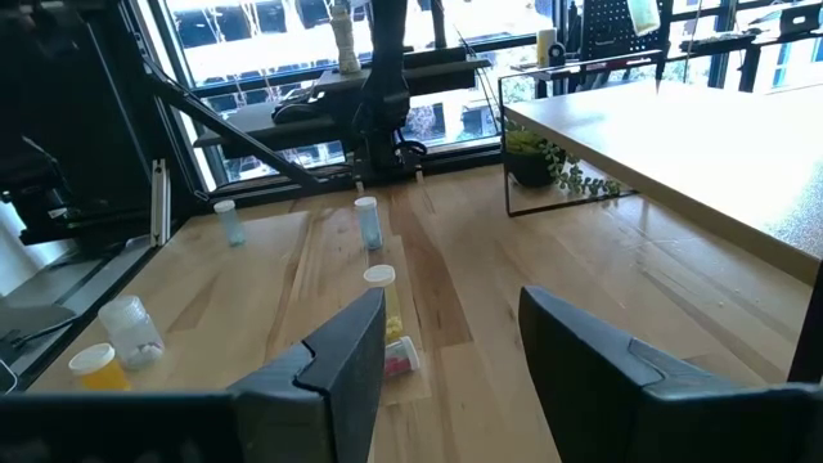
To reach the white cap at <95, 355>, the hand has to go left.
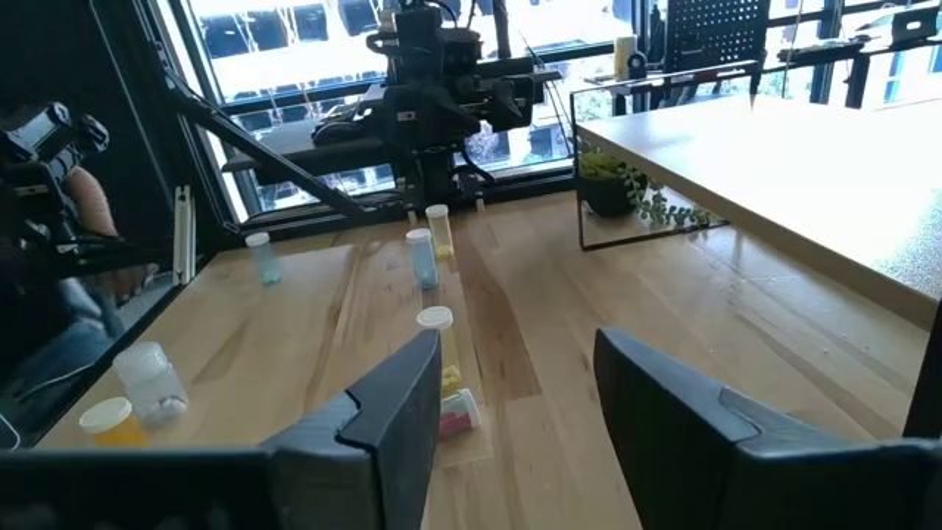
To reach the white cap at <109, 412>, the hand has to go left.
